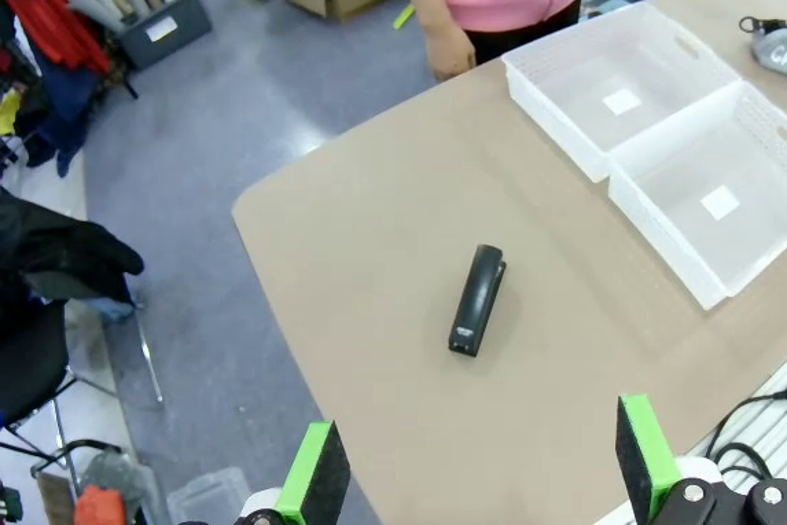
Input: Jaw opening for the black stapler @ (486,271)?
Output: about 3.5 cm
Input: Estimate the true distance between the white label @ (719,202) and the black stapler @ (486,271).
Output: about 33.9 cm
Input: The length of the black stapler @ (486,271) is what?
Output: about 11.7 cm
